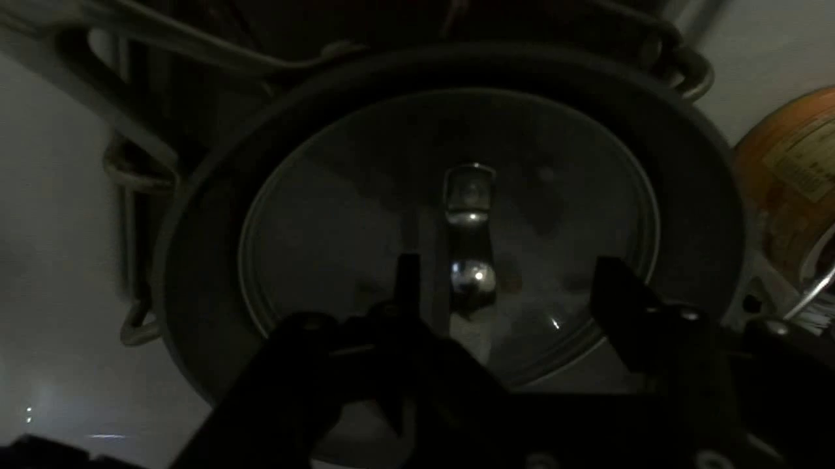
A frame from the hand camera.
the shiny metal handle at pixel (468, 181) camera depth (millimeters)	158
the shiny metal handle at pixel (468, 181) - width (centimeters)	1.4
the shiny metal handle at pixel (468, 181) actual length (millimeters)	49
